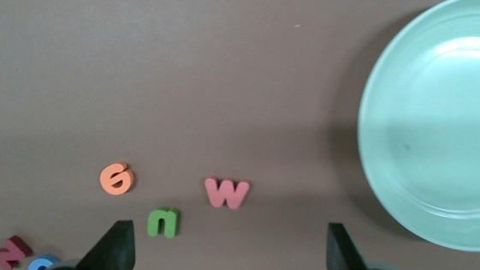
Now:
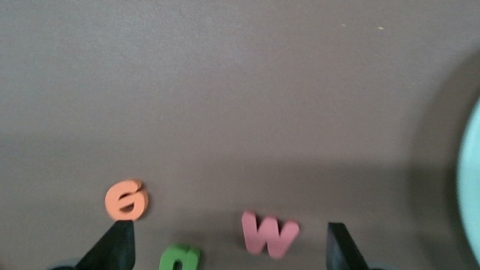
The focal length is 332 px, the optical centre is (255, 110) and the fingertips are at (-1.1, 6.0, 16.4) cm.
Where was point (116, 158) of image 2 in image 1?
[105, 147]
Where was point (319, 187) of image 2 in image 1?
[261, 153]
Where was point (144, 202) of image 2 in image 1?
[130, 178]
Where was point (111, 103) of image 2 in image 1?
[96, 104]
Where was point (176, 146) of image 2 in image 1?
[150, 133]
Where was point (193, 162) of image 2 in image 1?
[164, 144]
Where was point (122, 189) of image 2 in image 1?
[112, 170]
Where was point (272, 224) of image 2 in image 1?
[229, 184]
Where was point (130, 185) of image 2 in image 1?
[118, 166]
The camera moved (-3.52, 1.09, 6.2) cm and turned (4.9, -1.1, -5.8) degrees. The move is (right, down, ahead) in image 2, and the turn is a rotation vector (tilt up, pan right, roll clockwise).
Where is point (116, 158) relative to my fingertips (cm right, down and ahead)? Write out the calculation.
Match in image 1: (105, 147)
Lens distortion: small, but the point shifts too little to triangulate reliably
Depth ≈ 21.5 cm
Right of the camera = (x - centre x) × depth / focal length = (116 - 255) × 21.5 / 332 = -9.0 cm
Down from the camera = (y - centre y) × depth / focal length = (158 - 110) × 21.5 / 332 = 3.1 cm
Offset = (right, down, depth) - fingertips = (-9.0, 3.1, 21.5) - (-1.1, 6.0, 16.4) = (-7.9, -2.9, 5.1) cm
Is that point where the fingertips would close? no
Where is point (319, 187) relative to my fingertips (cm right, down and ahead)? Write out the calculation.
Match in image 1: (261, 153)
Lens distortion: small
With the camera's turn undone = (261, 153) rotated by (-4.9, 1.1, 5.8) degrees = (262, 183)
Parallax in x = 262 - 319 = -57 px
Pixels from centre = 262 - 255 = 7 px
Depth = (focal length × move right - pixels from centre × move ahead) / parallax = (332 × (-3.52) - 7 × 6.2) / (-57) = (-1168.64 - 43.4) / (-57) = -1212.04 / (-57) = 21.3 cm
Right of the camera = (x - centre x) × depth / focal length = (319 - 255) × 21.3 / 332 = 4.1 cm
Down from the camera = (y - centre y) × depth / focal length = (187 - 110) × 21.3 / 332 = 4.9 cm
Offset = (right, down, depth) - fingertips = (4.1, 4.9, 21.3) - (-1.1, 6.0, 16.4) = (5.2, -1.1, 4.9) cm
Is that point where the fingertips would close? no
